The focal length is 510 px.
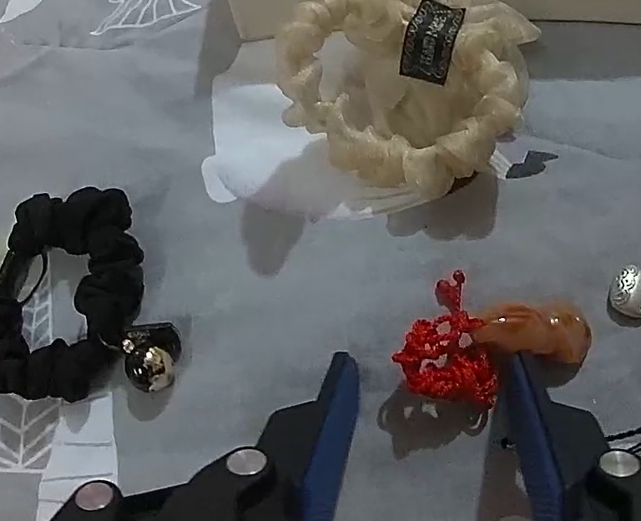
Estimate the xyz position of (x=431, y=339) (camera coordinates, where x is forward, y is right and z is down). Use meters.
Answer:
(0.119, 0.026, 0.019)

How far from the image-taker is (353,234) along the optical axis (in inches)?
5.72

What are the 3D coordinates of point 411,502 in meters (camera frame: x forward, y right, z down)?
(0.114, 0.020, 0.059)

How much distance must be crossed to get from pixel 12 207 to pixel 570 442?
0.617 ft

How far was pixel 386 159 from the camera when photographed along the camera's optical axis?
0.14 meters

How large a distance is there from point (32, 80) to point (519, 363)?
221mm

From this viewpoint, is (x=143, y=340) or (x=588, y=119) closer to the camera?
(x=143, y=340)

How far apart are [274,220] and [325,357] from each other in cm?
4.3

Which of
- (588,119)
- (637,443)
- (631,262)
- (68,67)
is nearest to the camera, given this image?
(637,443)

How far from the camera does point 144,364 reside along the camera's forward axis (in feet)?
0.42

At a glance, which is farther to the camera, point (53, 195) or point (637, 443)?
point (53, 195)

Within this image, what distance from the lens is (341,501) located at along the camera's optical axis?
0.12 meters

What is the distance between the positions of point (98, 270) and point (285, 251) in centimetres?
5.5

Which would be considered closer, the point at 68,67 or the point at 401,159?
the point at 401,159

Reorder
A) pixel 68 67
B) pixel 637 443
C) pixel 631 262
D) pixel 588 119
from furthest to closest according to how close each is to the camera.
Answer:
pixel 68 67 → pixel 588 119 → pixel 631 262 → pixel 637 443

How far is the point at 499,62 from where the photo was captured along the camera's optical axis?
5.20 inches

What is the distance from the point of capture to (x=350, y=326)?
0.14 meters

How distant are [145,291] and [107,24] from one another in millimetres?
135

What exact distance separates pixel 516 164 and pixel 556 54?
2.24 inches

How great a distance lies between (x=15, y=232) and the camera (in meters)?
0.15

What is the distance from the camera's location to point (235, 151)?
162 mm

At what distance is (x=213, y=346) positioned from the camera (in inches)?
5.41

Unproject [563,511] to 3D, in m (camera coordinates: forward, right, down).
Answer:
(0.066, 0.035, 0.040)
